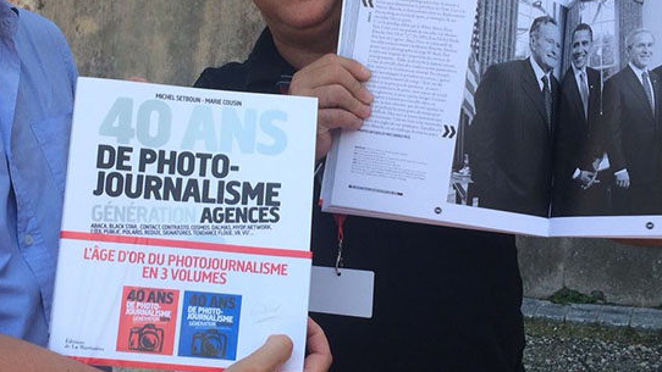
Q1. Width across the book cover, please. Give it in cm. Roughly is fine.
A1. It measures about 23 centimeters.

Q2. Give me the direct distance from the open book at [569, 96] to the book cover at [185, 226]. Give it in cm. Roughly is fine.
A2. Looks like 43 centimeters.

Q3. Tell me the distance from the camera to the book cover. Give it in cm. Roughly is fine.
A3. That's 111 centimeters.

